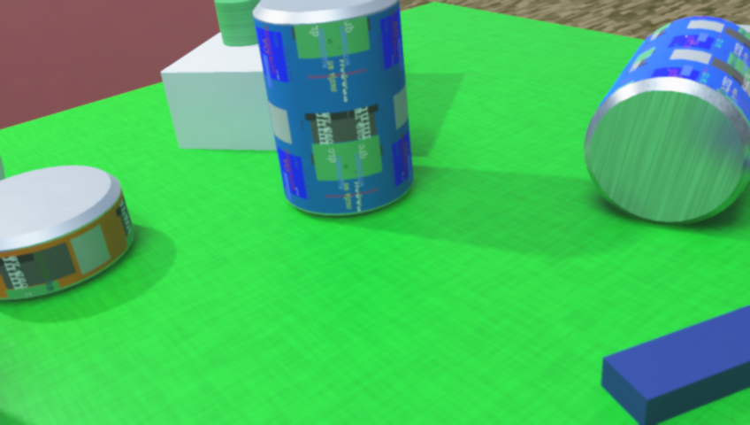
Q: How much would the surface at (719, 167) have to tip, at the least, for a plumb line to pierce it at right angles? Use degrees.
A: 90
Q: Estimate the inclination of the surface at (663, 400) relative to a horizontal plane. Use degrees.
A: 90
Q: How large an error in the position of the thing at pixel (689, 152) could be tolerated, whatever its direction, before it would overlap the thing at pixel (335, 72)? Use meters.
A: 0.092
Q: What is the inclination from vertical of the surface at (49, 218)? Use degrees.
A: 90
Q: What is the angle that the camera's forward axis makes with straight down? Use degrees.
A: 61
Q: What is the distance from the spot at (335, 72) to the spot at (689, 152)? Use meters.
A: 0.166
